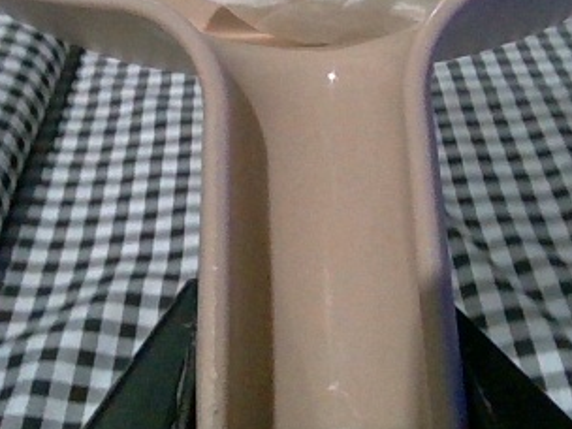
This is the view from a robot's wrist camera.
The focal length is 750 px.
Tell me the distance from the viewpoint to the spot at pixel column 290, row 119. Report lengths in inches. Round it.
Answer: It's roughly 4 inches from the lens.
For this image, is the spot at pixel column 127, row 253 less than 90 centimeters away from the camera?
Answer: yes
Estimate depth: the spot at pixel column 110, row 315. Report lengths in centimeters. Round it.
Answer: I'd estimate 45 centimeters.
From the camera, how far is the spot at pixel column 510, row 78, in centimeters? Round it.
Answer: 63 centimeters, roughly.
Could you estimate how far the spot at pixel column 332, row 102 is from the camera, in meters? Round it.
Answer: The depth is 0.11 meters.
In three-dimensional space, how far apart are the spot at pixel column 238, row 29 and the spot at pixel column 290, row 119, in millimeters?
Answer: Roughly 44 millimeters.
